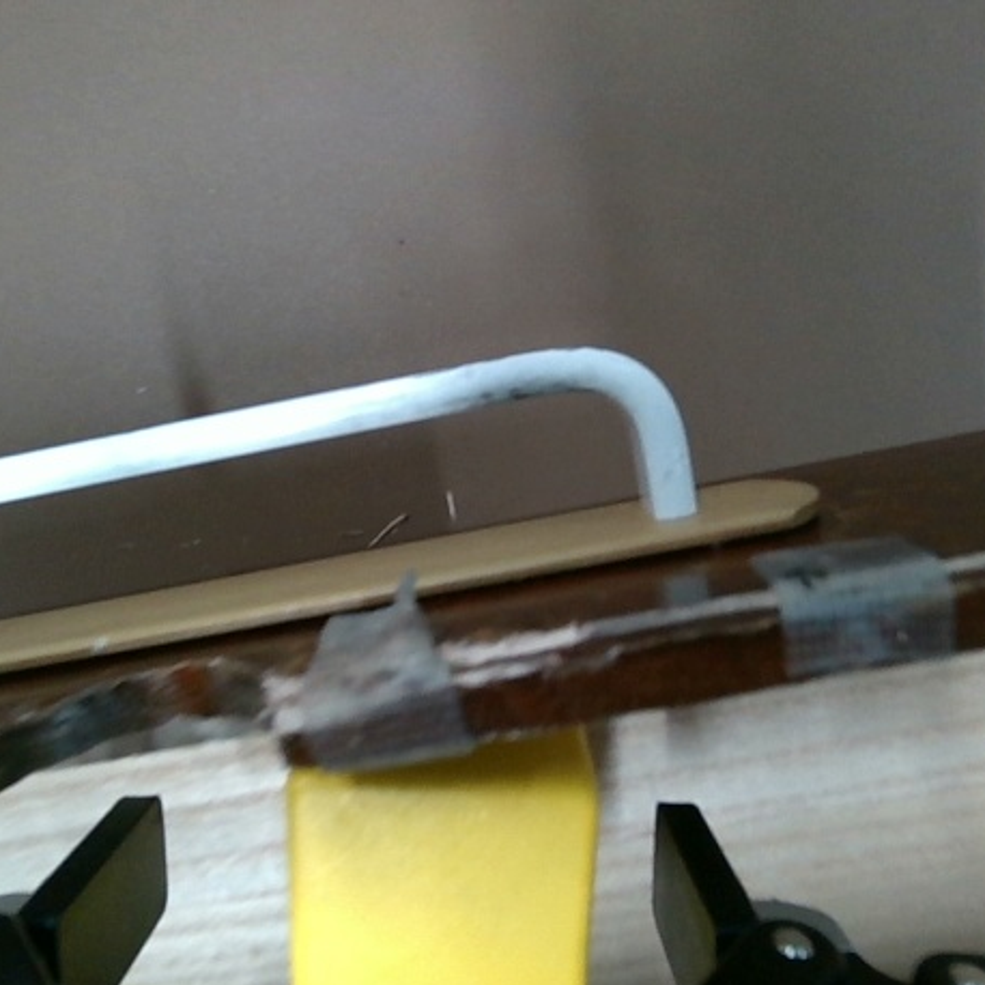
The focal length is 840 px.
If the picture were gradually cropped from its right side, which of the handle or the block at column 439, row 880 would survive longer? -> The handle
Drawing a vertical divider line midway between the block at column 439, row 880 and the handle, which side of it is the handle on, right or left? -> Left
